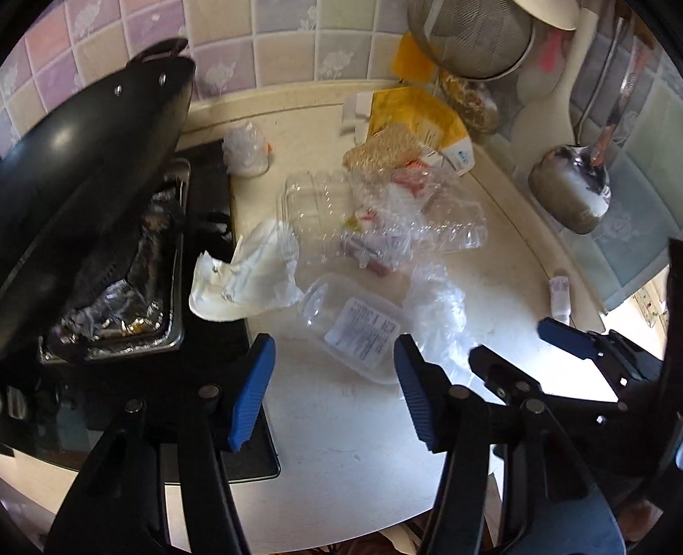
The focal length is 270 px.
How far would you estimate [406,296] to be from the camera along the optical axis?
0.246 meters

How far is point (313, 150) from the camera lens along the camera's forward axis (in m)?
0.354

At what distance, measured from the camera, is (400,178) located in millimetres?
238

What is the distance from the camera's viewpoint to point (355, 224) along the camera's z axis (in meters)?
0.226

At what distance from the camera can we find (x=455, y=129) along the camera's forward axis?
11.38 inches

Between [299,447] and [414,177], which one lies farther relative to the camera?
[414,177]

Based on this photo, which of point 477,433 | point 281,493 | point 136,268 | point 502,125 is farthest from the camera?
point 502,125

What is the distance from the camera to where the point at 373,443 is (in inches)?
7.05

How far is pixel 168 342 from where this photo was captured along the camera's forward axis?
7.70 inches

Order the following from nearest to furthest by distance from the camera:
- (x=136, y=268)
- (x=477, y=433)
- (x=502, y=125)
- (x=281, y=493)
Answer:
1. (x=477, y=433)
2. (x=281, y=493)
3. (x=136, y=268)
4. (x=502, y=125)

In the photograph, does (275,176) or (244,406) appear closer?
(244,406)

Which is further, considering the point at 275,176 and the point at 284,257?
the point at 275,176

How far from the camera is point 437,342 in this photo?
0.221m

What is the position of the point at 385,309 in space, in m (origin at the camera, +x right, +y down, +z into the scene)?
(0.039, 0.029, 0.238)

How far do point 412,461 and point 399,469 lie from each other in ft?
0.041

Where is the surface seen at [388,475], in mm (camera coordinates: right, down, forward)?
(37, 152, 165)

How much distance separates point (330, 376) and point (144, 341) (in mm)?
169

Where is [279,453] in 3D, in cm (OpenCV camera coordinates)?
(-4.6, 13.3, 16.9)

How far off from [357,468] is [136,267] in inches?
10.81

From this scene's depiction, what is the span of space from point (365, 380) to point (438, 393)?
0.446 feet

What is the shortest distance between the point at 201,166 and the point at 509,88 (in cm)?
41.9

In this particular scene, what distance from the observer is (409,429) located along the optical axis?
185 millimetres

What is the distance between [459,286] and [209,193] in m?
0.303
